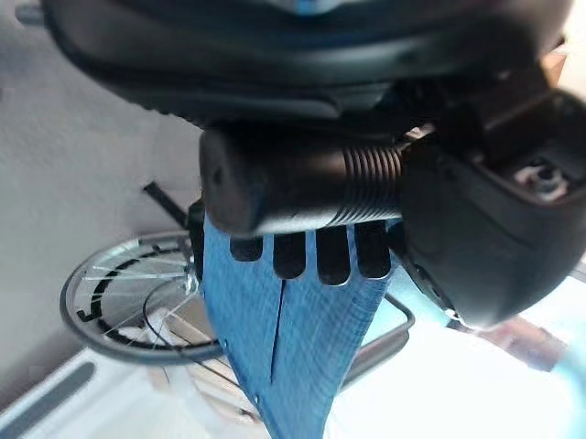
Q: What's the 3D distance pixel column 437, row 150 to pixel column 211, row 164, in m?
A: ~0.052 m
Q: I'm checking: pixel column 471, row 244 further than 0.1 m from the camera?
A: nope
Q: Estimate the real-world distance between pixel column 55, row 54 and pixel column 225, row 101. Use m.
A: ~0.779 m
